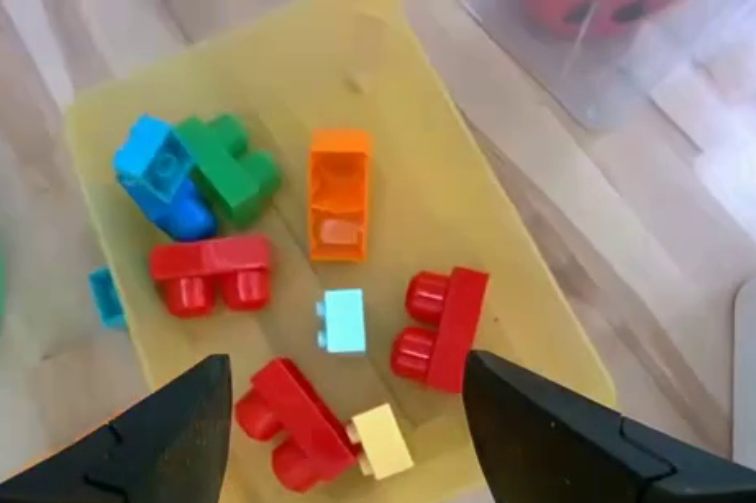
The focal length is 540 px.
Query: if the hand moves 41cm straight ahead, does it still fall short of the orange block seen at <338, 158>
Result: No.
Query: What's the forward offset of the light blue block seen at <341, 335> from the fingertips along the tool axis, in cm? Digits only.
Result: 15.0
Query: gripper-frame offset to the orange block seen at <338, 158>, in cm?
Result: right 0.4, up 2.5 and forward 18.2
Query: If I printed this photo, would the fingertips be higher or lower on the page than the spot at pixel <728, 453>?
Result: Higher.
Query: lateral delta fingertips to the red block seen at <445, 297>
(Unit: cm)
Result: right 5.8
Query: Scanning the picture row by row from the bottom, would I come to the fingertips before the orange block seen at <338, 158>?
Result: Yes.
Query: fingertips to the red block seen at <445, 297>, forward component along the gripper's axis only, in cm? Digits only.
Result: 16.2
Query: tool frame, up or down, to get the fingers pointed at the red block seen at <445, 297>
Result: down
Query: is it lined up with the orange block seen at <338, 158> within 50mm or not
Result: Yes.
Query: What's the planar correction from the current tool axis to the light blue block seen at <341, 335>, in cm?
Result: right 0.5 and down 5.9
